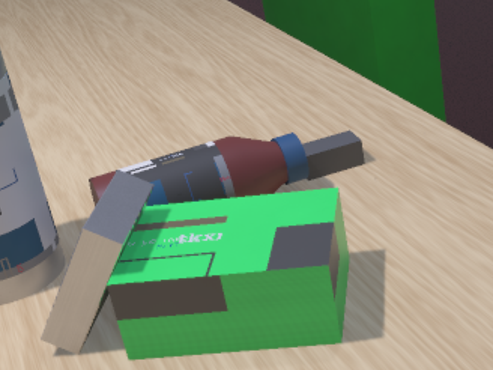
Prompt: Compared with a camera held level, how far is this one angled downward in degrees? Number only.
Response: 25

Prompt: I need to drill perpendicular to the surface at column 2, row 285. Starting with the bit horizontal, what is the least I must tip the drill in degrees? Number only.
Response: 1

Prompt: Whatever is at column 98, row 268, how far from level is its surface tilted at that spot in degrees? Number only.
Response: 90

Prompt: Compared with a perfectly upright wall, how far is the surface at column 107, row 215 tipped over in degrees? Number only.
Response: 58

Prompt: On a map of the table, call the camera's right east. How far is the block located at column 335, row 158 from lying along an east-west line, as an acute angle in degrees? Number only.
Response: 16

